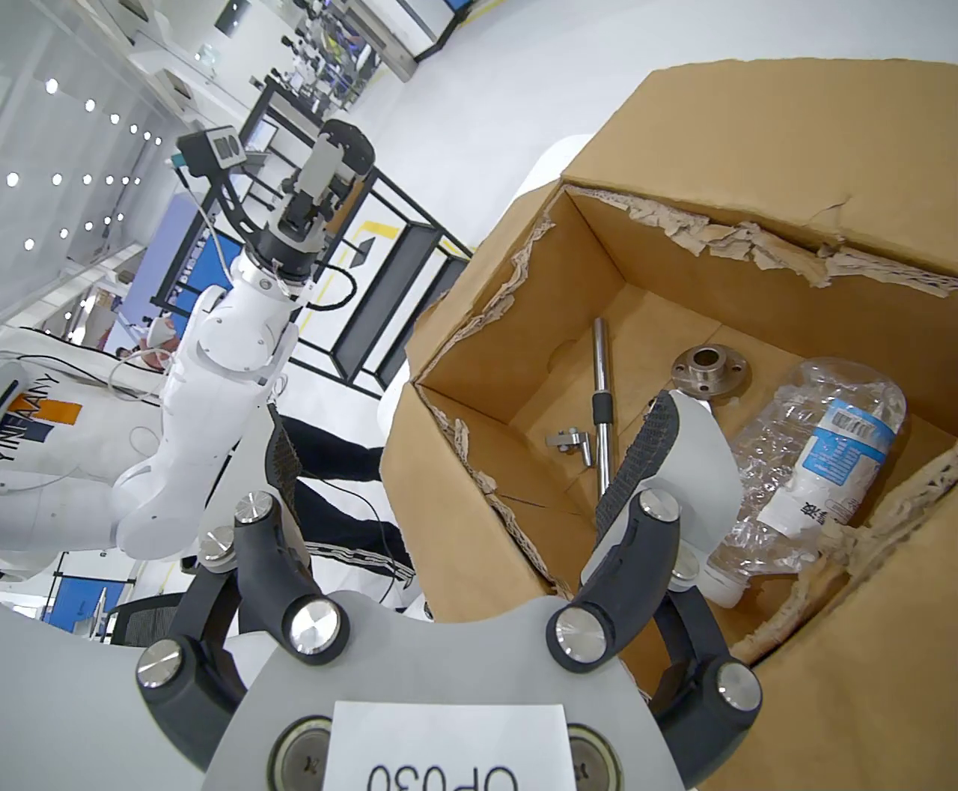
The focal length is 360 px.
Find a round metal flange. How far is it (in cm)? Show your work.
Pixel: (713, 369)
Endpoints: (703, 345), (716, 395)
Apparent size = √((716 − 703)² + (395 − 345)²) = 52 px
Actual size ≈ 4.6 cm
Depth = focal length × actual size / apparent size = 360 × 4.6 / 52 = 31.8 cm
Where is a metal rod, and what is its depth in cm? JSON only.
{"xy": [600, 366], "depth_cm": 38.5}
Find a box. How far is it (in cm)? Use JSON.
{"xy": [773, 210], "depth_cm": 17.6}
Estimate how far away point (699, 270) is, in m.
0.27
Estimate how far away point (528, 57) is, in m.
2.15
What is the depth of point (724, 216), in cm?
20.3
